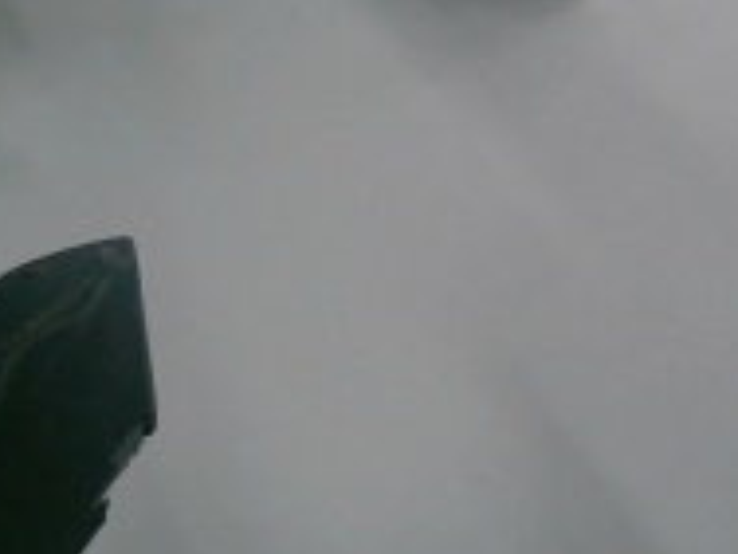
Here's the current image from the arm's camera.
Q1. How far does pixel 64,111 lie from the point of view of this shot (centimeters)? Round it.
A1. Somewhere near 29 cm.

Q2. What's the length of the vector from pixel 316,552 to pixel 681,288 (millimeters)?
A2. Looks like 107 mm.

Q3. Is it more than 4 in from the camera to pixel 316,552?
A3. yes

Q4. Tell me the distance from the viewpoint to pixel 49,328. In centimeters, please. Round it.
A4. The camera is 7 cm from pixel 49,328.

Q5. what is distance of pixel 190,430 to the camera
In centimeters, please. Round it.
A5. 22 cm.

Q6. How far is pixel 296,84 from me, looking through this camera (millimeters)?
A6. It's roughly 276 mm from the lens.

